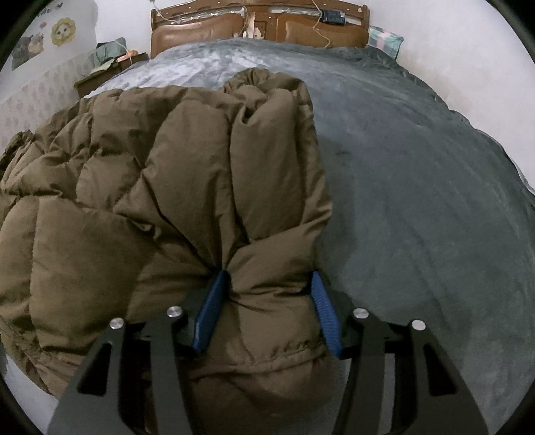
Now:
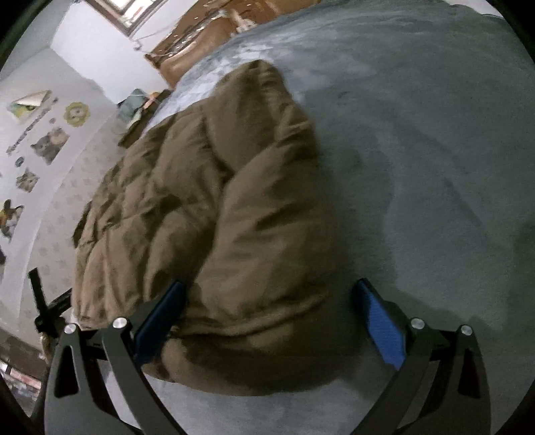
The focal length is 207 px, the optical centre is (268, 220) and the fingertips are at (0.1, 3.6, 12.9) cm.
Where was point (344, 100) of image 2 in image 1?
[342, 159]
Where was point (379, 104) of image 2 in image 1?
[376, 182]
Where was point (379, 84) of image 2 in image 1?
[378, 160]
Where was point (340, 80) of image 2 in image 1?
[341, 138]
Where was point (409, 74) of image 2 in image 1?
[406, 163]
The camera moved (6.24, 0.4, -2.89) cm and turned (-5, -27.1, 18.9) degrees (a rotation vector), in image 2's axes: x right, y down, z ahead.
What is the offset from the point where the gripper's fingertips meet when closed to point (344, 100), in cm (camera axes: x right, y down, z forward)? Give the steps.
In image 1: (342, 159)
Lens distortion: large, but it mostly cancels out here
Corrected for the turn = (342, 159) rotated by (5, 27.1, -18.9) degrees = (450, 65)
Parallax in x = 450 − 344 = 106 px
Pixels from centre = 450 − 268 = 182 px
Depth = (focal length × move right − pixels from centre × move ahead) / parallax = (207 × 6.24 − 182 × (-2.89)) / 106 = (1291.68 − (-525.98)) / 106 = 1817.66 / 106 = 17.1 cm
Right of the camera ≈ 7.6 cm
Down from the camera ≈ -12.0 cm
From the fingertips = (right, down, depth) − fingertips = (7.6, -12.0, 17.1) − (0.1, 3.6, 12.9) = (7.5, -15.6, 4.2) cm
Between the fingers? no
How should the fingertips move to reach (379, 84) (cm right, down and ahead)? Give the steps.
In image 1: (378, 160)
Lens distortion: too large to triangulate
Depth by eye ≈ 16.1 cm
Right of the camera ≈ 11.9 cm
Down from the camera ≈ -14.6 cm
From the fingertips = (right, down, depth) − fingertips = (11.9, -14.6, 16.1) − (0.1, 3.6, 12.9) = (11.8, -18.2, 3.2) cm
Between the fingers? no
